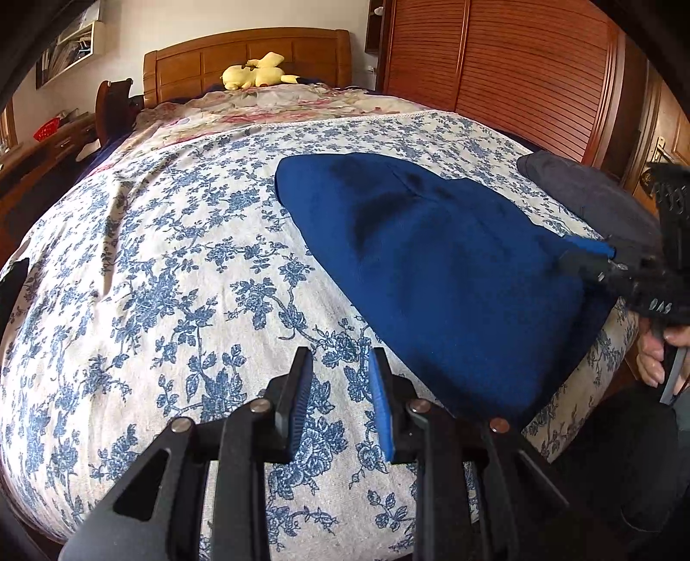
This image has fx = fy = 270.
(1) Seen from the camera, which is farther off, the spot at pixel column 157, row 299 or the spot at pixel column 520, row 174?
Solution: The spot at pixel column 520, row 174.
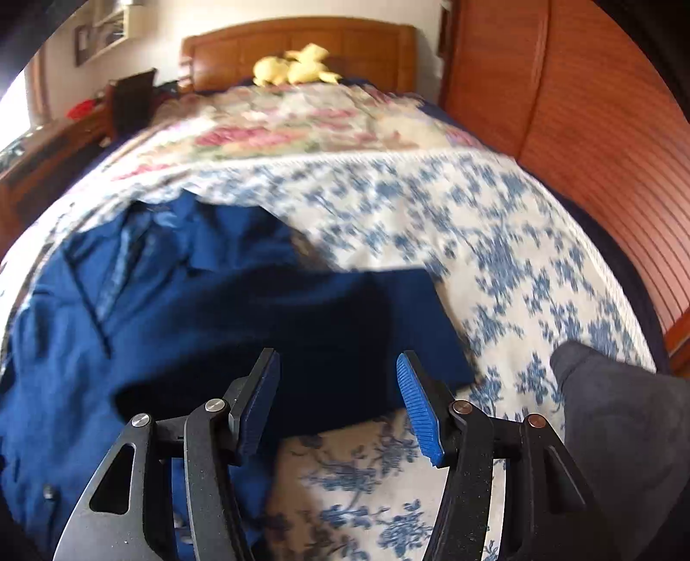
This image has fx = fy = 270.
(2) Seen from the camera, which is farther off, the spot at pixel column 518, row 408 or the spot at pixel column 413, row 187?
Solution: The spot at pixel column 413, row 187.
